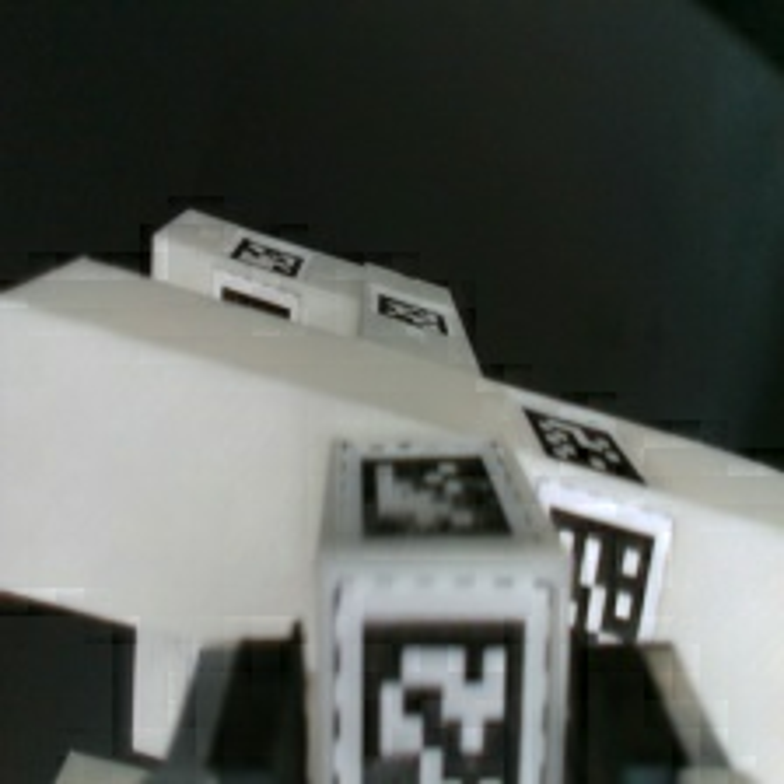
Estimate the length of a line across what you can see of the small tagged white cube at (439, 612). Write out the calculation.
True size ≈ 2.8 cm
Edge pixels: (320, 612), (565, 612)
Size in pixels = 565 - 320 = 245 px
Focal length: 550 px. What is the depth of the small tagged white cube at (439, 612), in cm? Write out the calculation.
Distance from the camera = focal length × true size / size in pixels = 550 × 2.8 / 245 = 6.3 cm
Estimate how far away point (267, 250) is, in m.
0.18
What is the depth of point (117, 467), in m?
0.10
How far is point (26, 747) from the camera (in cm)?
21.2
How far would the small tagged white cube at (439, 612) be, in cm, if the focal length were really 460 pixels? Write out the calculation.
Distance from the camera = focal length × true size / size in pixels = 460 × 2.8 / 245 = 5.3 cm
